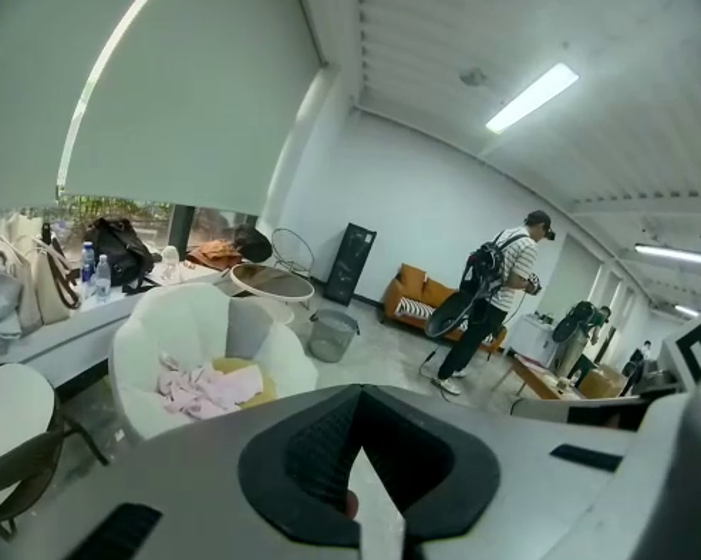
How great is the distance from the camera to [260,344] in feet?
3.370

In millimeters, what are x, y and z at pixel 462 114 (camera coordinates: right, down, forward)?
(1397, -2102, 2119)

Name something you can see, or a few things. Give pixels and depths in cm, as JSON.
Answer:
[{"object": "clothes", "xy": [198, 384], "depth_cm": 57.0}]

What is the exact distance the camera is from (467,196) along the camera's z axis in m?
2.818

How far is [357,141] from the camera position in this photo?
9.095 ft

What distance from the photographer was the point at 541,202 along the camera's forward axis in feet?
8.858

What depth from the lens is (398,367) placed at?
1.791 metres

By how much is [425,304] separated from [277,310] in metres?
2.080

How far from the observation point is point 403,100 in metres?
2.363

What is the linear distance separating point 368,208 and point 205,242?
212.1cm

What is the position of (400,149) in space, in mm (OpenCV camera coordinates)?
(703, -1870, 2759)

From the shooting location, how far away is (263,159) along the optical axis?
66.55 inches

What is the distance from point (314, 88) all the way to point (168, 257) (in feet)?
6.926

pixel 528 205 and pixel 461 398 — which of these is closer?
pixel 461 398

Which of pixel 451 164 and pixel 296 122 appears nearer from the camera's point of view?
pixel 296 122

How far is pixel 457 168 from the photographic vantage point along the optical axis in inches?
108.11

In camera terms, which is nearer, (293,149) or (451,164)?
(293,149)

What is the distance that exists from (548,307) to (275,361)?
4381 mm
